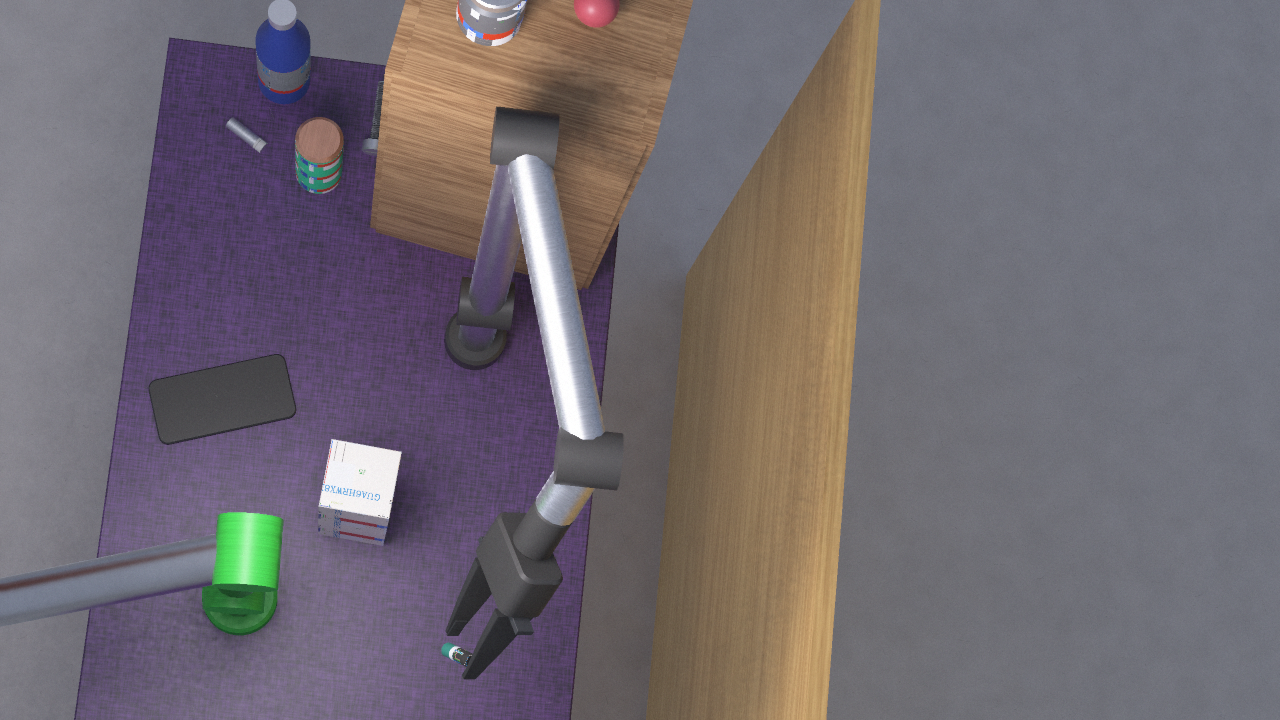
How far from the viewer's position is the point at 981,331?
3.862m

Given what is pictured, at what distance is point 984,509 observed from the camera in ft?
12.485

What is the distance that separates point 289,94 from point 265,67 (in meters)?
0.082

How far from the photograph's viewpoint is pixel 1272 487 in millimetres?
3870

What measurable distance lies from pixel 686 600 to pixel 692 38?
0.957 metres

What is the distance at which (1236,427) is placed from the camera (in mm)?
3883

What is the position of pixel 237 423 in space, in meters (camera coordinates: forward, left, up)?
(2.844, 0.450, -0.071)

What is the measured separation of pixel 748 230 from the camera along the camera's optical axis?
3.223 metres

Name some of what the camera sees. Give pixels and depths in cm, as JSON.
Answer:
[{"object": "phone", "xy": [222, 399], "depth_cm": 284.7}]

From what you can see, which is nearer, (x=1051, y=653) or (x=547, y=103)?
(x=547, y=103)

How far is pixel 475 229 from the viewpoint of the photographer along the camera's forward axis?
279.9 cm

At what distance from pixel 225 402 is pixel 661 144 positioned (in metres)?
1.187

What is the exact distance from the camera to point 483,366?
113.44 inches

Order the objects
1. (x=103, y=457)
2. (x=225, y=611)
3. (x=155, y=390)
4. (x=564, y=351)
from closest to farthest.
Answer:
(x=564, y=351) → (x=225, y=611) → (x=155, y=390) → (x=103, y=457)

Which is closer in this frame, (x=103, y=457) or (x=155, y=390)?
(x=155, y=390)

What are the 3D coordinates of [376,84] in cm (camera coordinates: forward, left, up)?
(295.3, 30.6, 32.0)

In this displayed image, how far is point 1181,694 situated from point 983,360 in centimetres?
57.7

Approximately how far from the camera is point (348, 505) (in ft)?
8.654
